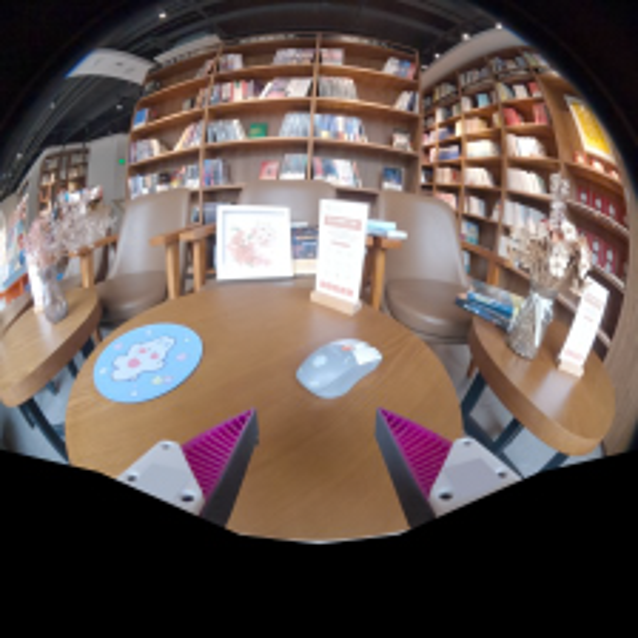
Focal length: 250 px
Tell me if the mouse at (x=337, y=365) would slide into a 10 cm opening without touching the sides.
yes
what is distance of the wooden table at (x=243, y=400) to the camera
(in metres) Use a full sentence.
The wooden table at (x=243, y=400) lies at roughly 0.278 m from the camera.
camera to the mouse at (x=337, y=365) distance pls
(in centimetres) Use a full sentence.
The z-distance from the camera to the mouse at (x=337, y=365) is 30.3 cm.
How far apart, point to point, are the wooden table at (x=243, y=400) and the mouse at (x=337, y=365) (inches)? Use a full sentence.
The mouse at (x=337, y=365) lies at a distance from the wooden table at (x=243, y=400) of about 4.8 in.
